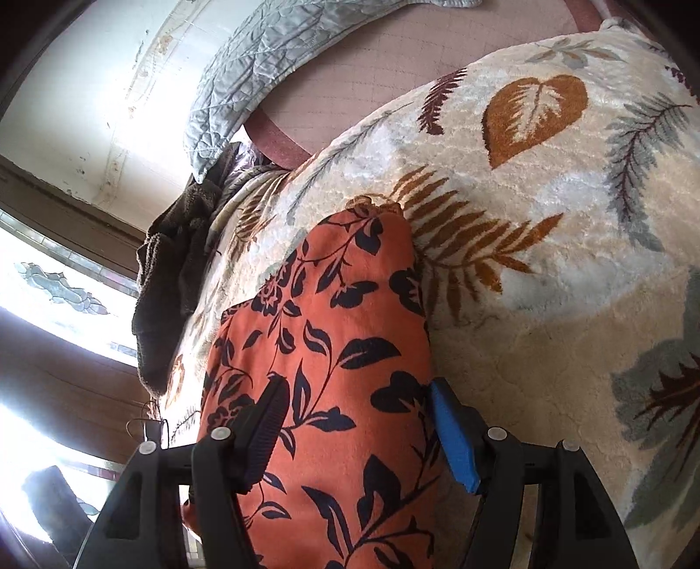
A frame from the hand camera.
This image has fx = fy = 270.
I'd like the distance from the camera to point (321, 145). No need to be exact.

46 cm.

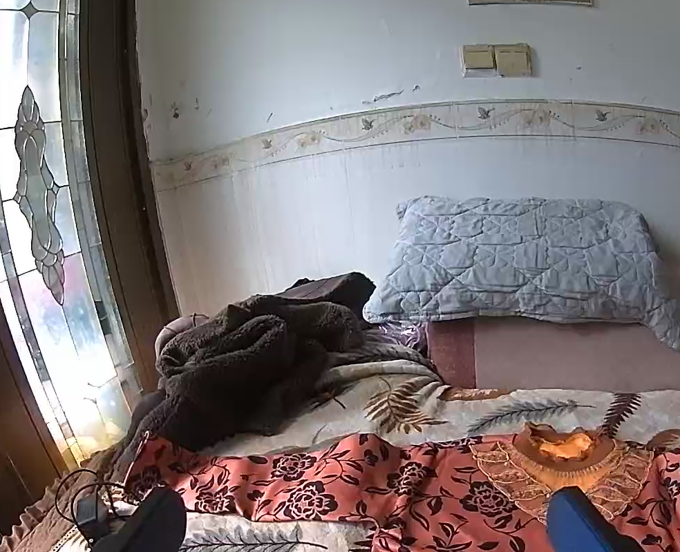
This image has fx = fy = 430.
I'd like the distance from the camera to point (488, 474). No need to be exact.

51 cm.

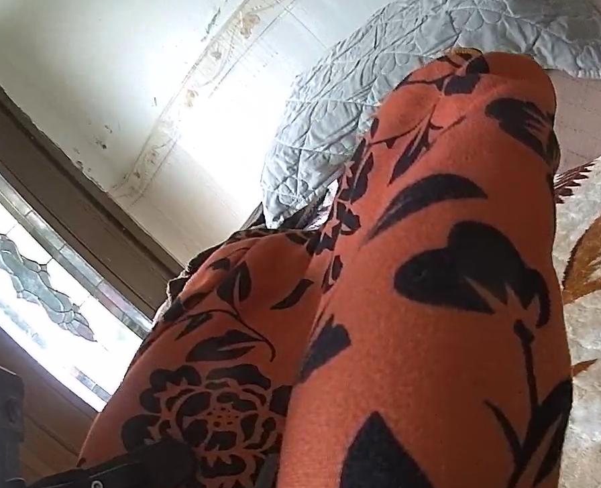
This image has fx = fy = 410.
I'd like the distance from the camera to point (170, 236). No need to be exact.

150 cm.

